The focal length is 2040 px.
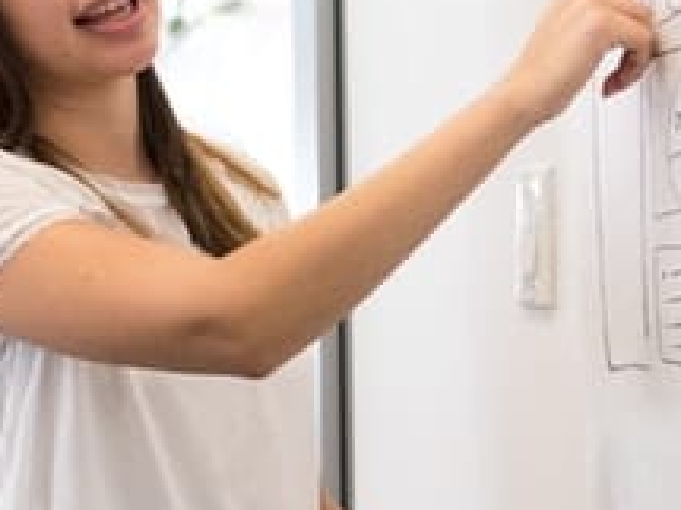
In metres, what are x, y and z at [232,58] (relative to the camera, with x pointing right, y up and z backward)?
(-0.16, 0.29, -3.09)

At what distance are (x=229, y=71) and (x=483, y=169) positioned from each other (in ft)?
6.51

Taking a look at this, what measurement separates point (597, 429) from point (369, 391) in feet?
1.94

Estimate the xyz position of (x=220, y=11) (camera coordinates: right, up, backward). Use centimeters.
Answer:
(-18, 37, -313)

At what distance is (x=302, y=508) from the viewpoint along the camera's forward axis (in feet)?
4.55

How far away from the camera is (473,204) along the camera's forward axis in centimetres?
154

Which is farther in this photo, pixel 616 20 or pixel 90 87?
pixel 90 87

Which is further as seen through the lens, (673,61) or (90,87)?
(90,87)

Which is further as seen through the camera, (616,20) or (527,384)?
(527,384)

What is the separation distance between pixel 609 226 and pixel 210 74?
1.90 m

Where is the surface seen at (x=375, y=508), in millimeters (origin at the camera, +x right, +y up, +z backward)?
(32, -232, -1864)

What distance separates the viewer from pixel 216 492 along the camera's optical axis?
4.37ft

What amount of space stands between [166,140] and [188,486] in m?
0.27

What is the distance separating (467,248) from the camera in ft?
5.13

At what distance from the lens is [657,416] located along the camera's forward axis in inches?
46.7

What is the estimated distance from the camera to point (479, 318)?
1542 millimetres

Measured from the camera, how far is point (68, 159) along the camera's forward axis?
1.37 m

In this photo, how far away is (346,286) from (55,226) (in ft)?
0.60

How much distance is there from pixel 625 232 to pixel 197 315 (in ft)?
0.89

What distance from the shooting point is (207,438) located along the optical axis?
4.37 ft

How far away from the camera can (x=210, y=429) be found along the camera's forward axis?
1333mm
